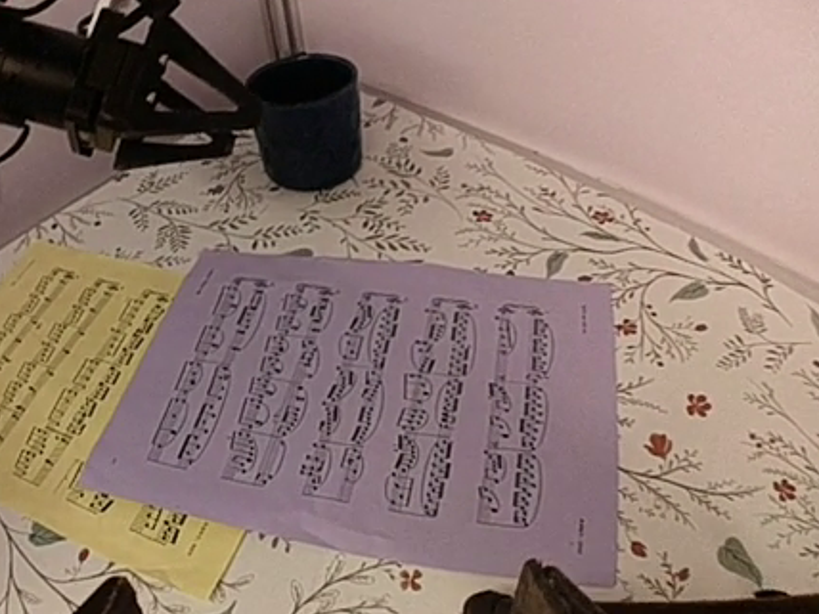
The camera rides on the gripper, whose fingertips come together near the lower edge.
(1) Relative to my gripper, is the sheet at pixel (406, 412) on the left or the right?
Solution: right
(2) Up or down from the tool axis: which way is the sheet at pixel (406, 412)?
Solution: down
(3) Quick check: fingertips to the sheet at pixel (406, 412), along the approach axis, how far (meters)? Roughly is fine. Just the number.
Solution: 0.23
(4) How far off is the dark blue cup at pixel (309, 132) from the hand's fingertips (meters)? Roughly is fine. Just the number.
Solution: 0.42
